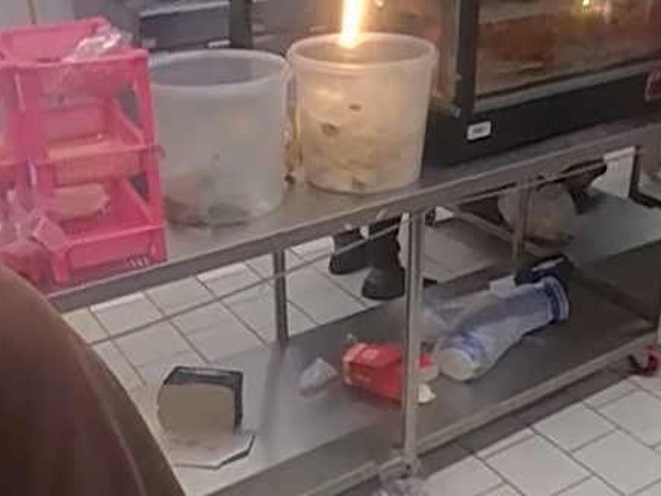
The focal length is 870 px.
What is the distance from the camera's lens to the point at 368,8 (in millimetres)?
1766

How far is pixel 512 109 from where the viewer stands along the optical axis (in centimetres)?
163.1

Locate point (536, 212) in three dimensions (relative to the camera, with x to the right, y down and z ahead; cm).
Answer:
(64.4, -11.1, 272.0)

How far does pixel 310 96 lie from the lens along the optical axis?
5.466 ft

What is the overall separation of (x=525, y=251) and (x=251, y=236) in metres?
1.40

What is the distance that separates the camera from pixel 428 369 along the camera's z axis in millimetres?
2171

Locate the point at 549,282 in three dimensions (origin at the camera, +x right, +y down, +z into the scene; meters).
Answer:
(0.617, 0.096, 2.446)

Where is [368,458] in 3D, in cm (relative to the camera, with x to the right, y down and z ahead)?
(8.6, 48.2, 199.4)

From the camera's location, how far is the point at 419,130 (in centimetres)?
162.1

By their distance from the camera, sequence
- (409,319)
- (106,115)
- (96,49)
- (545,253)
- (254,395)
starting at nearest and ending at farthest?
(96,49), (106,115), (409,319), (254,395), (545,253)

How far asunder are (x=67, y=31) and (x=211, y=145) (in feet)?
1.09

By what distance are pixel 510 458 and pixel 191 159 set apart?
113.8 cm

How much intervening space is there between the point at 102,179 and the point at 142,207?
0.339 ft

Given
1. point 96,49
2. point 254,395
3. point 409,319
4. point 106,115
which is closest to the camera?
point 96,49

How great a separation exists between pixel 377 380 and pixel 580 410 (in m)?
0.62

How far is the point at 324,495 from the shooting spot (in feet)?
6.96

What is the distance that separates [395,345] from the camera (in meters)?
2.14

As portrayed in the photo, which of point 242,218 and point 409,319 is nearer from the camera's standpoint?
point 242,218

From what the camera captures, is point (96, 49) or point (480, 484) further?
point (480, 484)

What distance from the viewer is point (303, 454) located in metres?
2.26

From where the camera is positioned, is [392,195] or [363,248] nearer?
[392,195]

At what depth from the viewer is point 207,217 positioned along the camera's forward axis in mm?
1564

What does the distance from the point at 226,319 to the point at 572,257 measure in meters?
1.09
